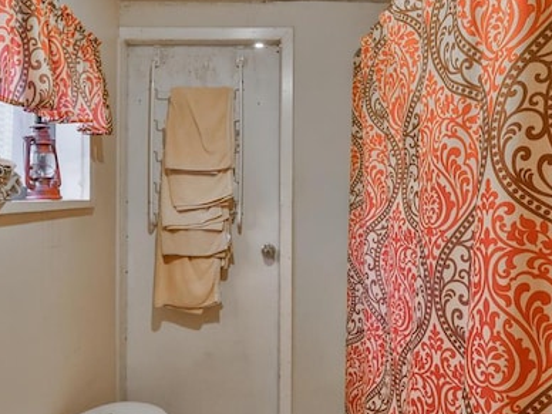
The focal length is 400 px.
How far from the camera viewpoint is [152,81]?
186 cm

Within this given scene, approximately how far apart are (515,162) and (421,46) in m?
0.50

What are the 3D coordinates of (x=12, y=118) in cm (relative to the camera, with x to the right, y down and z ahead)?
(-82, -27, 123)

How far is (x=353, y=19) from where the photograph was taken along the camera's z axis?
6.16ft

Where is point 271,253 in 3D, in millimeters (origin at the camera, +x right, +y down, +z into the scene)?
(-27, 221, 1869)

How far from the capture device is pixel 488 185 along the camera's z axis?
2.41 feet

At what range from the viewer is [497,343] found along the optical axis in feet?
2.28

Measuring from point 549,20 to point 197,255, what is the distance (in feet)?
4.68

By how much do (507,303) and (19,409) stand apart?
1197 millimetres

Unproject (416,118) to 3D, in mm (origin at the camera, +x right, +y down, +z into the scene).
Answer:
(369, -231, 1105)

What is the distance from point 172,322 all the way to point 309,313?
25.2 inches

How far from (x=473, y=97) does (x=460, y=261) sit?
33cm

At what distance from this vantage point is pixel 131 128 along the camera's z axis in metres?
1.87

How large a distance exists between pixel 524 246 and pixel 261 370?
1.45m

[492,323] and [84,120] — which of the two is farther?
[84,120]

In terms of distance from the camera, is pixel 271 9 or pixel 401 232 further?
pixel 271 9

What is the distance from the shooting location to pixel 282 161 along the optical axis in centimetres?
183

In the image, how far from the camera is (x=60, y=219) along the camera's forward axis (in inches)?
50.2

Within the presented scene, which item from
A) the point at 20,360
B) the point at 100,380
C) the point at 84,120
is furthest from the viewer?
the point at 100,380

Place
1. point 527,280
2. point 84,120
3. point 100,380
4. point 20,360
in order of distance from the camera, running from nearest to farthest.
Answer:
point 527,280
point 20,360
point 84,120
point 100,380

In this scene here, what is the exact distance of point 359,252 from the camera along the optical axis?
1615 millimetres

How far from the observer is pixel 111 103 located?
1.73m
